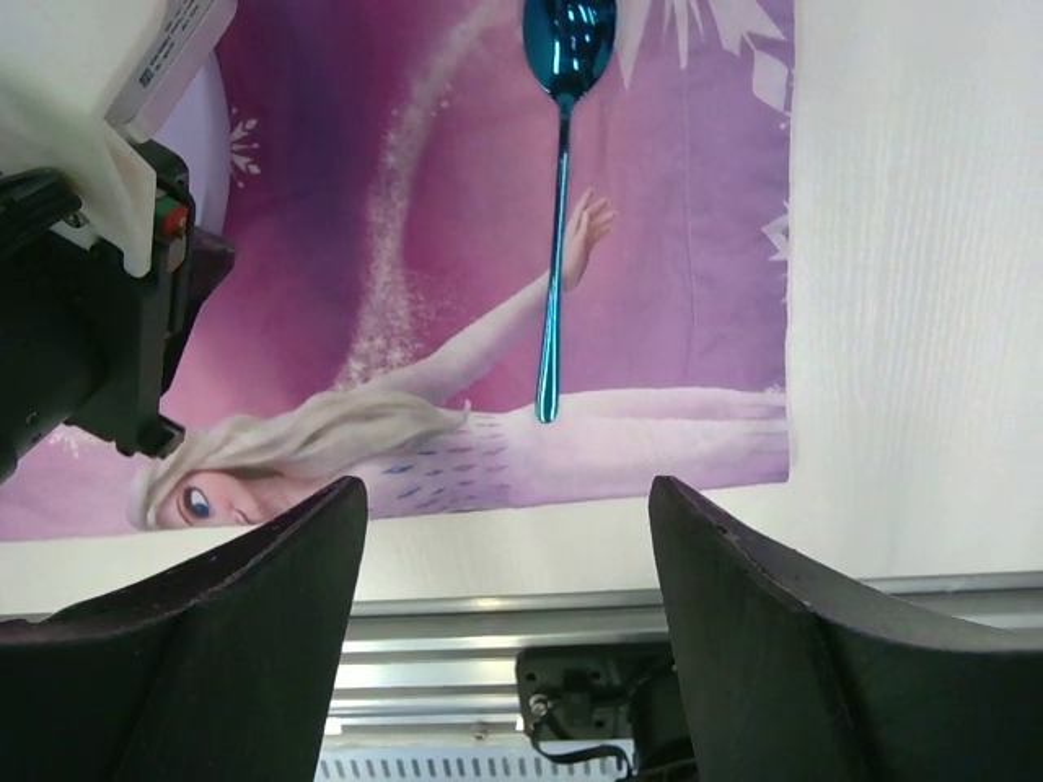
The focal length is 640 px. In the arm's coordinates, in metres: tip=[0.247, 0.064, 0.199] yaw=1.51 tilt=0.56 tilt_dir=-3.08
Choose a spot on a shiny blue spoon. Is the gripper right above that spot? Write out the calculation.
Shiny blue spoon: at (554, 214)
Going straight down, the gripper lands at: (537, 320)
Gap right in the picture: about 0.007 m
Gap up in the picture: about 0.053 m
Picture right, in the arm's axes = (cos(yaw), sin(yaw)) = (cos(1.51), sin(1.51)) = (0.061, 0.998)
Picture up, in the arm's axes = (-sin(yaw), cos(yaw)) = (-0.998, 0.061)
Move = gap right * picture right + gap up * picture up = 0.007 * (0.061, 0.998) + 0.053 * (-0.998, 0.061) = (-0.052, 0.010) m
Target = tip + move = (0.247, 0.064) + (-0.052, 0.010) = (0.195, 0.074) m
Length of the move = sqrt((-0.052)^2 + 0.010^2) = 0.053 m
Lined up (within 0.02 m)? 0.053 >= 0.02, so no
